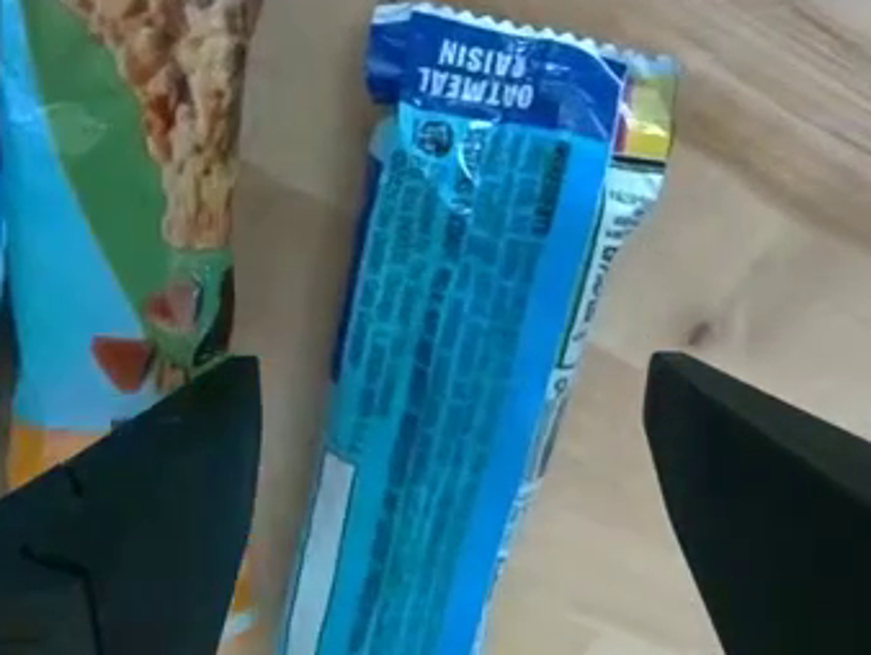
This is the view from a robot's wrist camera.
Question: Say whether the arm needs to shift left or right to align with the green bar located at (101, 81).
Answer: left

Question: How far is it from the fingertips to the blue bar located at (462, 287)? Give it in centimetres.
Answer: roughly 1.6 centimetres

